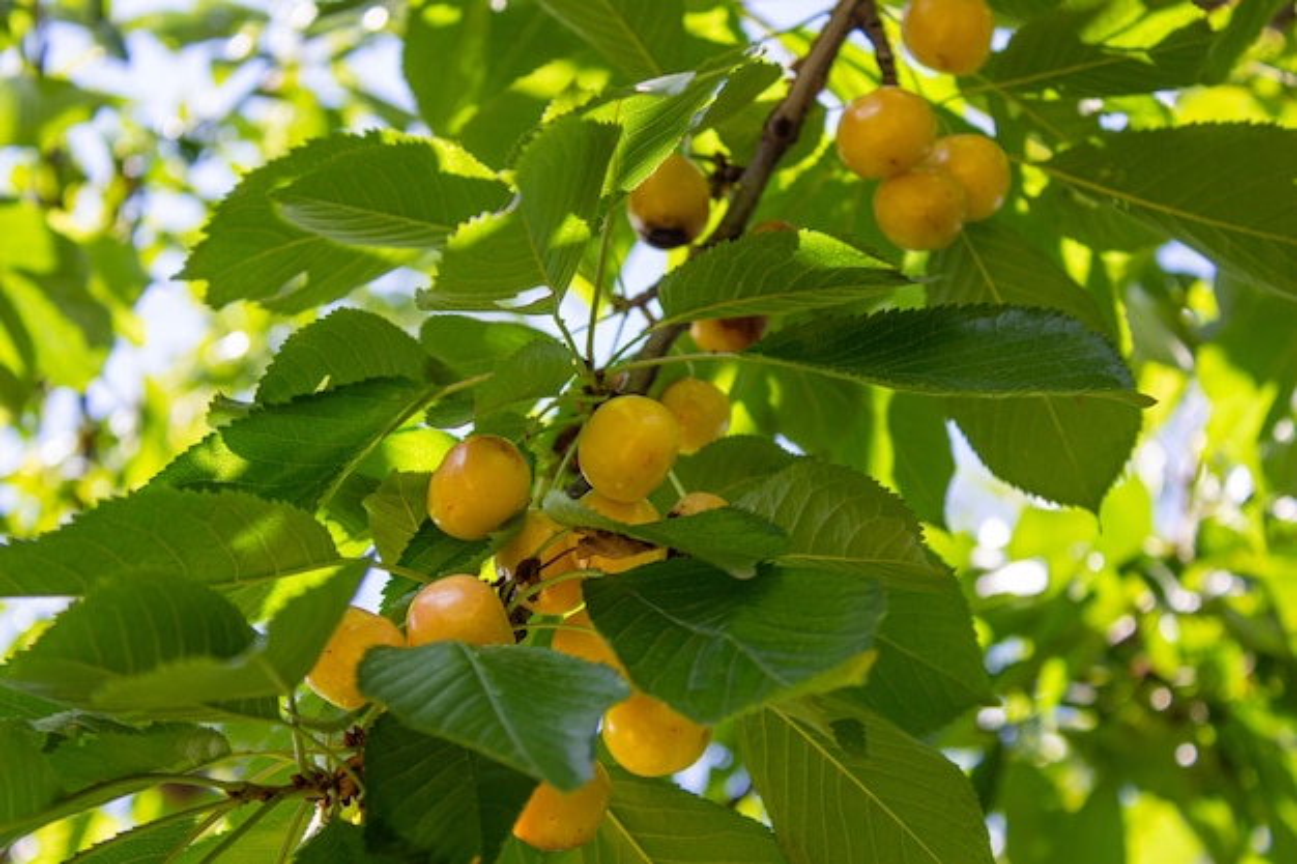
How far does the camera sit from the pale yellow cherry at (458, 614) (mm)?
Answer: 398
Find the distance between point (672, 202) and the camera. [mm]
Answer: 563
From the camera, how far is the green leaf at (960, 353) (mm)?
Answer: 436
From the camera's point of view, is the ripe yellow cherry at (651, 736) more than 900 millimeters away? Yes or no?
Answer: No
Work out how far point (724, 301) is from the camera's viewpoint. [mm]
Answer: 463
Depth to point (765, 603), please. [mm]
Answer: 381
